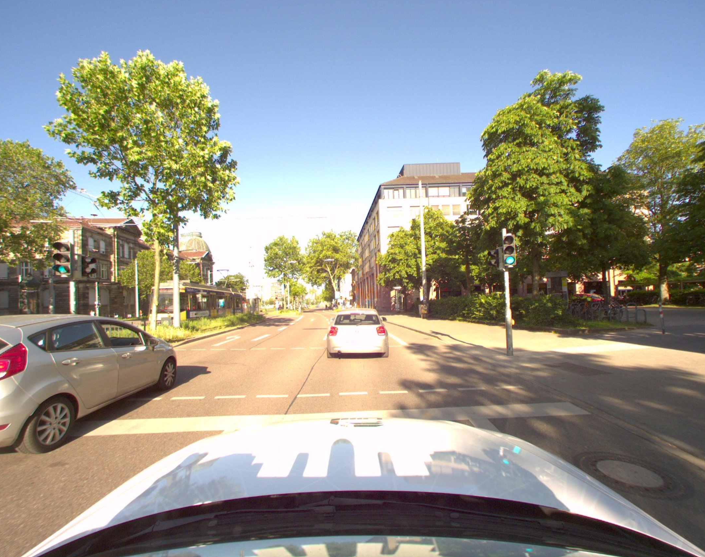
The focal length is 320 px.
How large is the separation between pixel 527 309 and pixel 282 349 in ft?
36.6

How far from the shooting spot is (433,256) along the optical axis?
30048 millimetres

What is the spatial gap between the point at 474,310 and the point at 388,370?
13.9m

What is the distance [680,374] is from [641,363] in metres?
1.00

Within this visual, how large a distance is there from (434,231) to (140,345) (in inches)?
1101

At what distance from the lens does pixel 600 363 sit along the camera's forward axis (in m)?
7.10

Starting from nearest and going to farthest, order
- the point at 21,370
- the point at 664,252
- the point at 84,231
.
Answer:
1. the point at 21,370
2. the point at 664,252
3. the point at 84,231

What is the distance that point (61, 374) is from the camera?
11.6 feet

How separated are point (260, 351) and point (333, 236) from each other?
63682 mm

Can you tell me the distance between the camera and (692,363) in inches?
259

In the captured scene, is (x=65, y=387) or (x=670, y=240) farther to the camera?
(x=670, y=240)

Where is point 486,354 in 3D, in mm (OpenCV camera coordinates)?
(3924, 2192, 9196)

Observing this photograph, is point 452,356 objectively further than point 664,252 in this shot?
No

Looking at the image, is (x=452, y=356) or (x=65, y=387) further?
(x=452, y=356)

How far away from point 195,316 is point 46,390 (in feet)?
73.3

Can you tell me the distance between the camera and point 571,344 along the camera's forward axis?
986cm

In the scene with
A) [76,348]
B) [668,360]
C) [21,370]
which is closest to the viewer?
[21,370]

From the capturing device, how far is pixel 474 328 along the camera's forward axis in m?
16.7

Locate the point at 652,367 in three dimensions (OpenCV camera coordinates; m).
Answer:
(6.19, 1.82, 6.50)

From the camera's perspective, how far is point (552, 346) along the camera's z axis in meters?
9.75

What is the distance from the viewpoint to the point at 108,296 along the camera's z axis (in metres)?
57.5

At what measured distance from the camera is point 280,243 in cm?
5601

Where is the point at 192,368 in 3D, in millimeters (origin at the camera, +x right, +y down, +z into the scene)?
(-4045, 2264, 7964)
